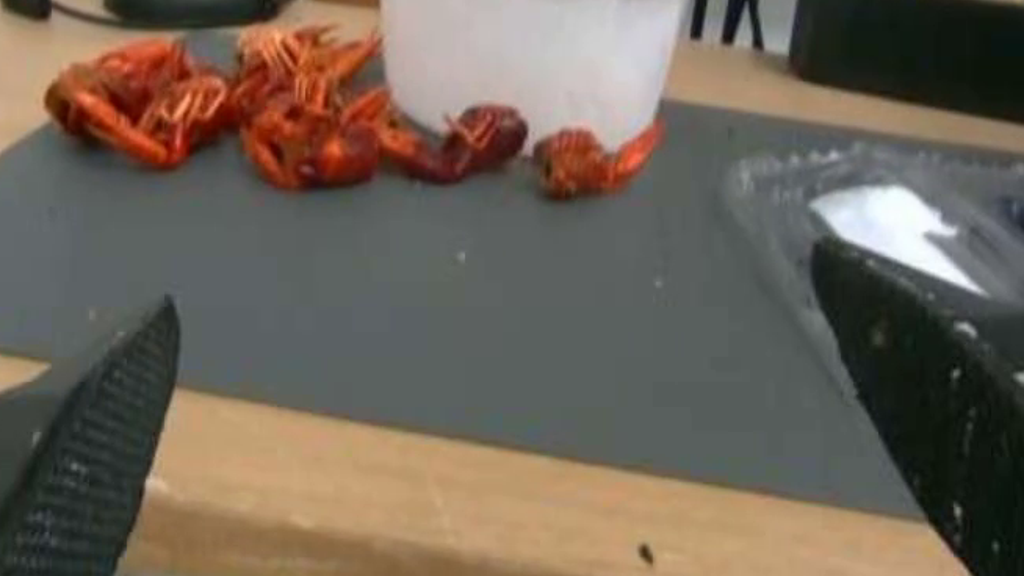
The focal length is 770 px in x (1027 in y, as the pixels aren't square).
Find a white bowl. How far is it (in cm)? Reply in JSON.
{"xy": [550, 18], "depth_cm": 41.6}
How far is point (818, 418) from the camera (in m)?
0.276
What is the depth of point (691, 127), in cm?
54.5
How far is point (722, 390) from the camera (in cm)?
28.6
